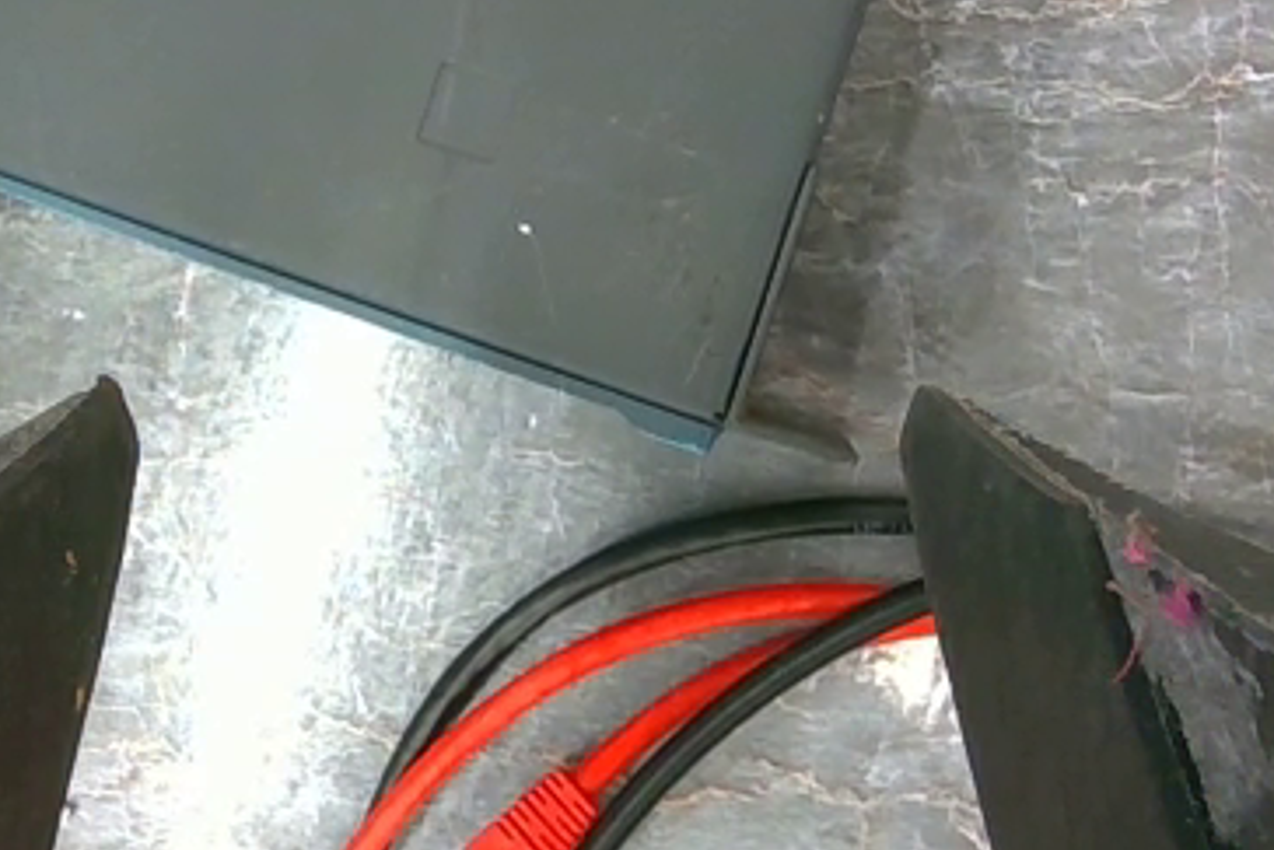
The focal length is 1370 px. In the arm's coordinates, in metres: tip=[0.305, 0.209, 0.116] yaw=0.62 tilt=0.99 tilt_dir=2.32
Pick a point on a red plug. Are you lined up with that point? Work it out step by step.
Red plug: at (523, 848)
Spot straight below the gripper: (596, 417)
Offset right in the image ≈ -0.018 m
Offset up in the image ≈ -0.073 m
Image right, in the arm's axes = (cos(yaw), sin(yaw)) = (cos(0.62), sin(0.62)) = (0.814, 0.581)
Image up, in the arm's axes = (-sin(yaw), cos(yaw)) = (-0.581, 0.814)
Move = offset right * image right + offset up * image up = -0.018 * (0.814, 0.581) + (-0.073) * (-0.581, 0.814) = (0.028, -0.070) m
Target = tip + move = (0.305, 0.209) + (0.028, -0.070) = (0.333, 0.139) m
Length of the move = sqrt(0.028^2 + (-0.070)^2) = 0.075 m
Lined up (within 0.02 m)? 0.075 >= 0.02, so no
